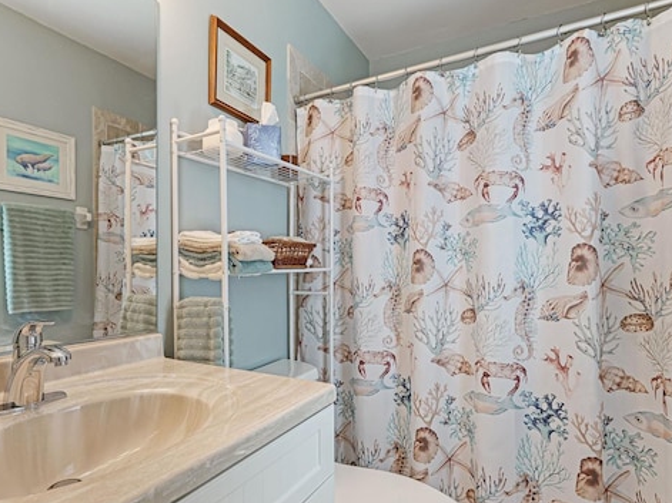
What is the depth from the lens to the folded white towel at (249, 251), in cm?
125.1
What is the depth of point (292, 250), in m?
1.467
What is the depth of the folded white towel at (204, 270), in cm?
120.7
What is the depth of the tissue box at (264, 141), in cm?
139.5
